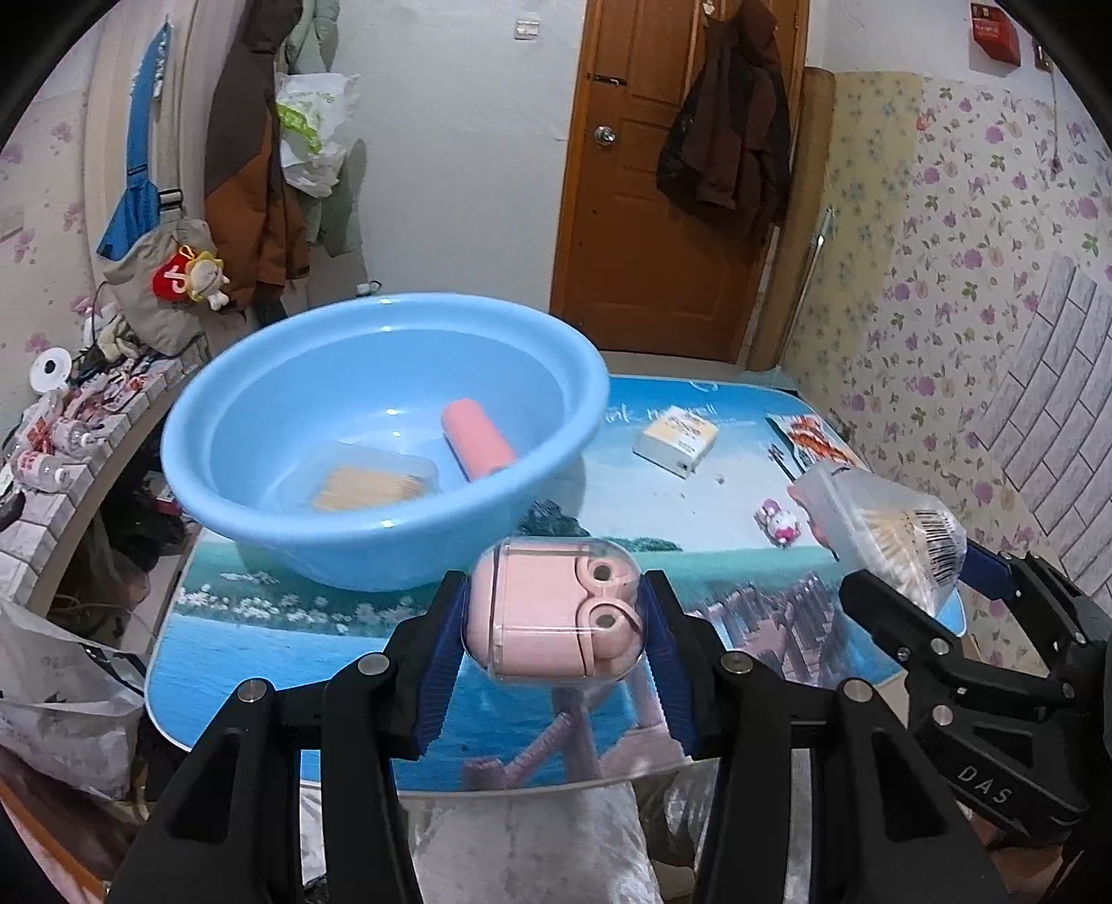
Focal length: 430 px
Is the pink case near 554,607 less broad than 0.07 m?
yes

In the image, should the pink cylindrical roll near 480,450 move up or down to reach the pink case near 554,607?
down

Toward the pink cylindrical roll: does the pink case near 554,607 go closer to the camera or farther from the camera?
farther

